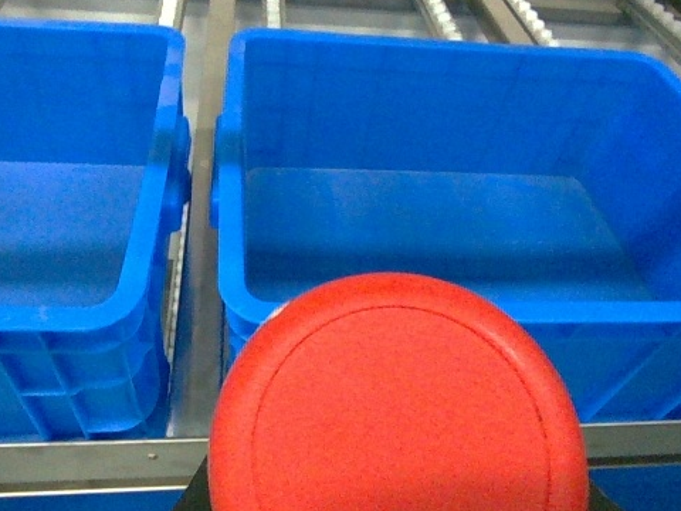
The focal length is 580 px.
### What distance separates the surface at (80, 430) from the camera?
The depth is 387 mm.

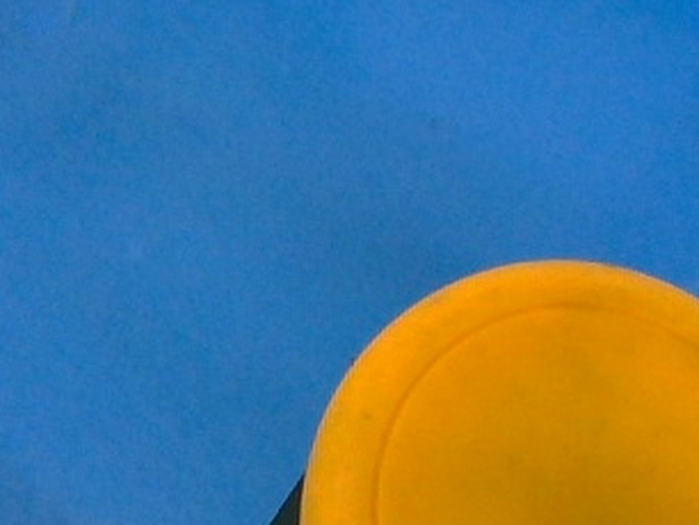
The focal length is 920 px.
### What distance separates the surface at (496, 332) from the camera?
The depth is 70 mm.

